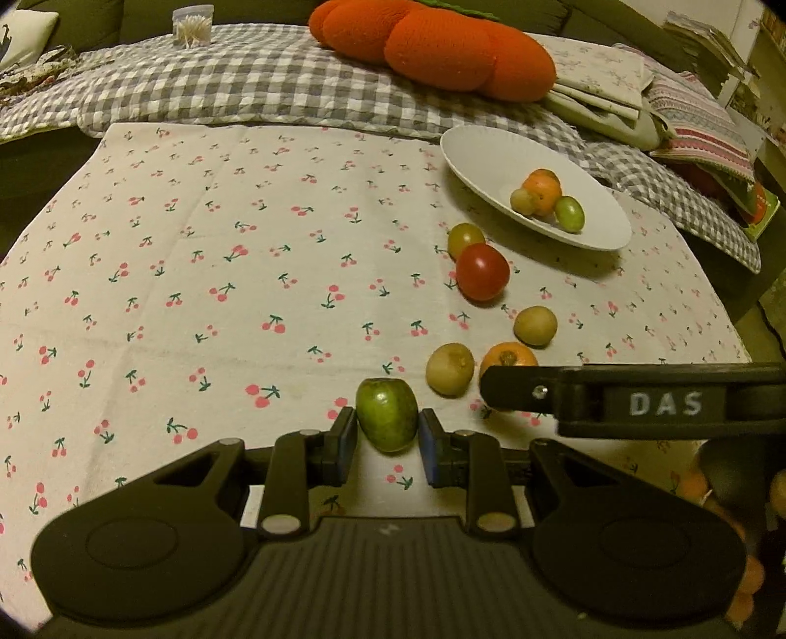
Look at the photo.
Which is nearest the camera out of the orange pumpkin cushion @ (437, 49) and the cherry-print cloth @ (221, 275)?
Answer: the cherry-print cloth
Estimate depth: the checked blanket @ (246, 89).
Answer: approximately 326mm
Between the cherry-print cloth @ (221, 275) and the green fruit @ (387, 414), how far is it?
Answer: approximately 146mm
